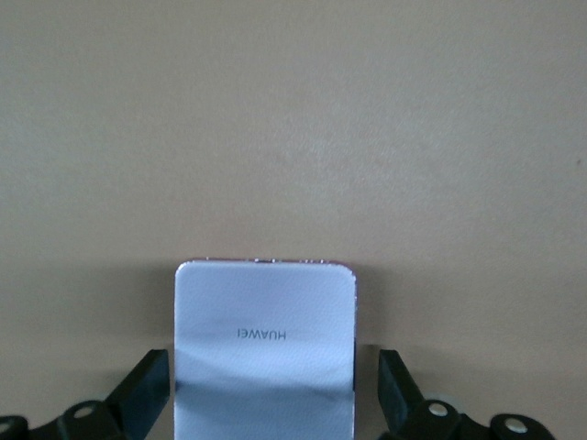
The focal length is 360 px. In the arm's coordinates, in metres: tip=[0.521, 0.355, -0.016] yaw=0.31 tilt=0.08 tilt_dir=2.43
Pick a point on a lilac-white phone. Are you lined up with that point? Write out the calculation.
Lilac-white phone: at (264, 349)
Spot straight below the gripper: (274, 358)
Gap right in the picture ≈ -0.001 m
Gap up in the picture ≈ 0.013 m
Picture right, in the arm's axes = (cos(yaw), sin(yaw)) = (cos(0.31), sin(0.31)) = (0.952, 0.305)
Picture up, in the arm's axes = (-sin(yaw), cos(yaw)) = (-0.305, 0.952)
Move = gap right * picture right + gap up * picture up = -0.001 * (0.952, 0.305) + 0.013 * (-0.305, 0.952) = (-0.005, 0.012) m
Goal = tip + move = (0.521, 0.355) + (-0.005, 0.012) = (0.516, 0.367) m
Distance to move = sqrt((-0.005)^2 + 0.012^2) = 0.013 m
Lined up (within 0.02 m)? 0.013 < 0.02, so yes
